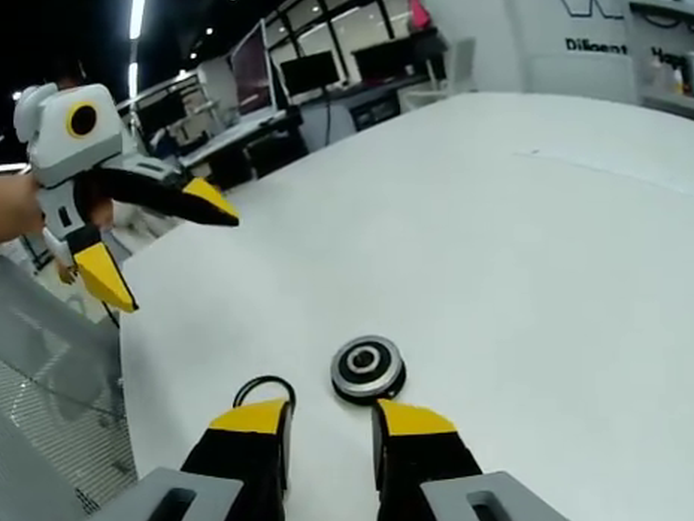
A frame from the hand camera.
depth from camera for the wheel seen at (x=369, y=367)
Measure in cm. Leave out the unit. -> 17.1
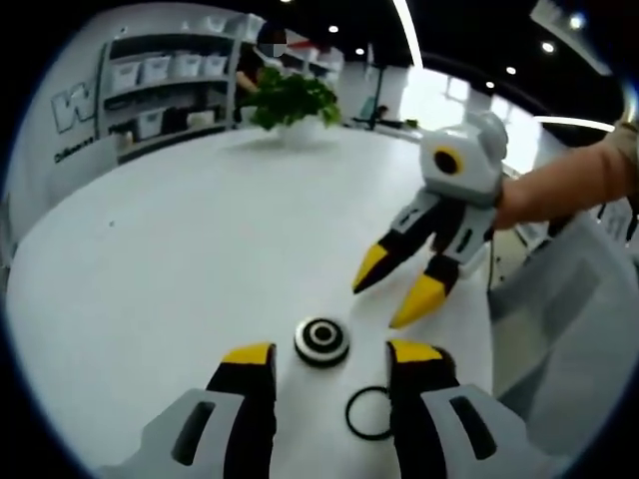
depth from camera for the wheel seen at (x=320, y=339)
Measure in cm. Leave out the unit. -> 14.6
